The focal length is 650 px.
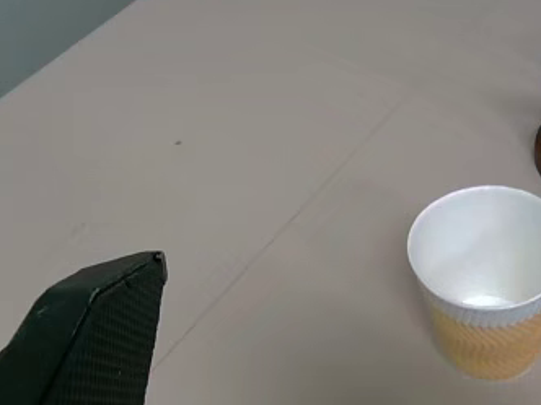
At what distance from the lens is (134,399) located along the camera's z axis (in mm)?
90

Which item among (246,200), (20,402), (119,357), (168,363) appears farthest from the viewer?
(246,200)

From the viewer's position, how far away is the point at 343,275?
1.316 ft

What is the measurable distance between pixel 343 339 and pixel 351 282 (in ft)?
0.134

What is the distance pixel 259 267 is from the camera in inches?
16.70

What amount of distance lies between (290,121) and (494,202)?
0.243m

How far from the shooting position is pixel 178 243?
1.510 feet

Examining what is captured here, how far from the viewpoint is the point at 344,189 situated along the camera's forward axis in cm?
45.2

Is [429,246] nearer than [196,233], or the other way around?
[429,246]

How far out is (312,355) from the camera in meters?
0.366

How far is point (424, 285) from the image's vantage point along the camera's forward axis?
0.942ft

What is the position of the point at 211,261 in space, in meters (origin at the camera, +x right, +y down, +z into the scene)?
(-0.040, 0.040, 0.440)

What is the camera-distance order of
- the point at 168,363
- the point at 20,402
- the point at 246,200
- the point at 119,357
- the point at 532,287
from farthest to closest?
the point at 246,200 → the point at 168,363 → the point at 532,287 → the point at 119,357 → the point at 20,402

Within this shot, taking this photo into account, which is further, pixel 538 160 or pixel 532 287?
pixel 538 160

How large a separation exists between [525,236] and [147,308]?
246mm

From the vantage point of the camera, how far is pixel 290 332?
0.382 metres

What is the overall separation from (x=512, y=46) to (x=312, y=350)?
11.90 inches

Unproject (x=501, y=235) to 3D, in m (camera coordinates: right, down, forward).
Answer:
(0.114, 0.016, 0.311)

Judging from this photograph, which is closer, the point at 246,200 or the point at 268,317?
the point at 268,317

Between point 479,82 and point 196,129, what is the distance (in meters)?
0.231

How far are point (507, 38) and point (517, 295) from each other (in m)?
0.273

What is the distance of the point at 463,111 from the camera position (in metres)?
0.472

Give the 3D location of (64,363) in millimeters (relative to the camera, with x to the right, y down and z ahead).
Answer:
(-22, 17, 68)
